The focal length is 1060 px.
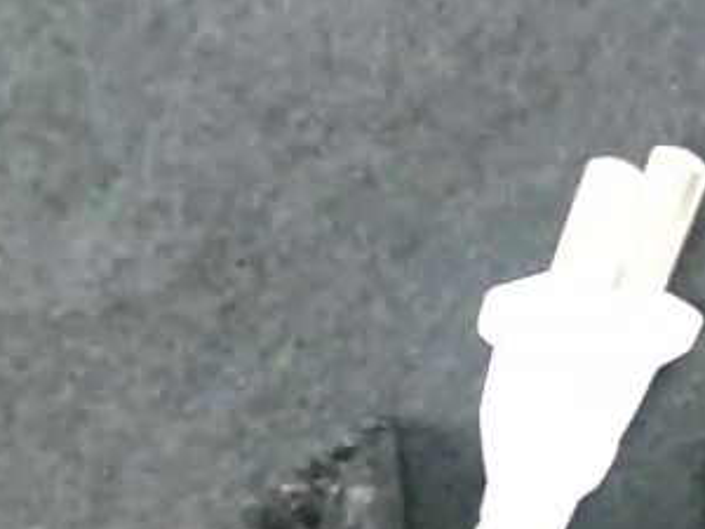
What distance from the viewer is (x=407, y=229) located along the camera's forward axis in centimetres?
11.4

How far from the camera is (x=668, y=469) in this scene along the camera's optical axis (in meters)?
0.117

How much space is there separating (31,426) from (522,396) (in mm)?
56

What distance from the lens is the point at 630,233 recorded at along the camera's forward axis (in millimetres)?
104

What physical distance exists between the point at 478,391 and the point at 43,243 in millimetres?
49

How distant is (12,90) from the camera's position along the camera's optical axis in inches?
4.52

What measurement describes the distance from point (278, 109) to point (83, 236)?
25mm

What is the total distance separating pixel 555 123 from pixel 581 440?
0.107 ft

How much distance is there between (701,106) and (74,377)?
0.242ft

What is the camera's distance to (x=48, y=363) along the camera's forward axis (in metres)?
0.122

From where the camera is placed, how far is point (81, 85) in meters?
0.114

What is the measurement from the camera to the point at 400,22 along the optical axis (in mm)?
109

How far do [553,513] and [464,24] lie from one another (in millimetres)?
51

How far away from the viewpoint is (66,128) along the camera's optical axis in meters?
0.115

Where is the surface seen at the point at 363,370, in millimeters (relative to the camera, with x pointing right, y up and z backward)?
(1, -12, -118)

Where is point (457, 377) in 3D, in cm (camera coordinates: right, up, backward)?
(1.2, -1.3, -11.7)

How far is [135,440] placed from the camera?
0.404 ft

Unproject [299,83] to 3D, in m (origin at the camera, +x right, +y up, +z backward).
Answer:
(-0.005, 0.018, -0.111)
